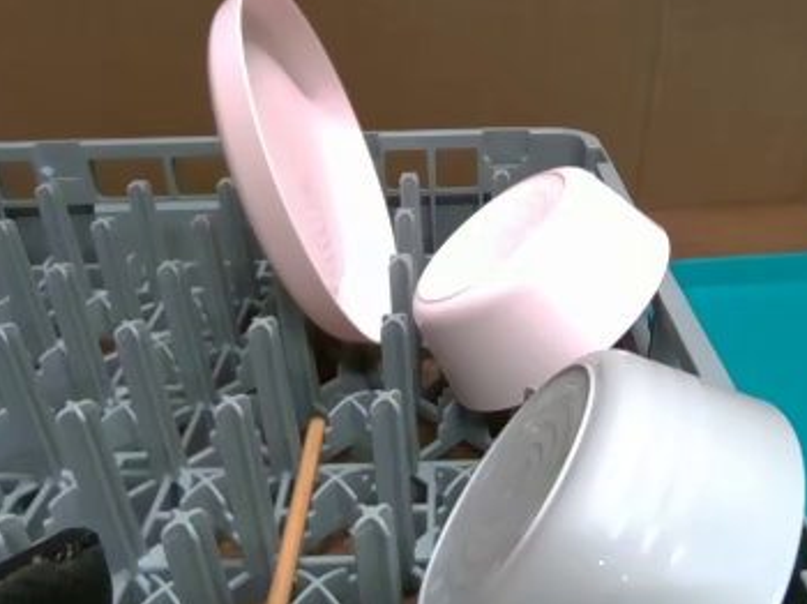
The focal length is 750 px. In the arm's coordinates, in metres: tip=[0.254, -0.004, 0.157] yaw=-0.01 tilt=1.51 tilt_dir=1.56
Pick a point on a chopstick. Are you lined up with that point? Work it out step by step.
Chopstick: at (282, 568)
Where the gripper would land if it went straight down: below the picture
Gap right in the picture: about -0.068 m
Gap up in the picture: about 0.119 m
Picture right, in the arm's axes = (cos(yaw), sin(yaw)) = (cos(-0.01), sin(-0.01)) = (1.000, -0.010)
Picture up, in the arm's axes = (-sin(yaw), cos(yaw)) = (0.010, 1.000)
Move = gap right * picture right + gap up * picture up = -0.068 * (1.000, -0.010) + 0.119 * (0.010, 1.000) = (-0.067, 0.120) m
Target = tip + move = (0.254, -0.004) + (-0.067, 0.120) = (0.187, 0.116) m
Distance to move = sqrt((-0.067)^2 + 0.120^2) = 0.137 m
Lined up (within 0.02 m)? 0.137 >= 0.02, so no
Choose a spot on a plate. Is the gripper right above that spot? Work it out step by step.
Plate: at (298, 153)
Where the gripper would land if it went straight down: below the picture
Gap right in the picture: about -0.094 m
Gap up in the picture: about 0.323 m
Picture right, in the arm's axes = (cos(yaw), sin(yaw)) = (cos(-0.01), sin(-0.01)) = (1.000, -0.010)
Picture up, in the arm's axes = (-sin(yaw), cos(yaw)) = (0.010, 1.000)
Move = gap right * picture right + gap up * picture up = -0.094 * (1.000, -0.010) + 0.323 * (0.010, 1.000) = (-0.091, 0.324) m
Target = tip + move = (0.254, -0.004) + (-0.091, 0.324) = (0.163, 0.320) m
Distance to move = sqrt((-0.091)^2 + 0.324^2) = 0.337 m
Lined up (within 0.02 m)? 0.337 >= 0.02, so no
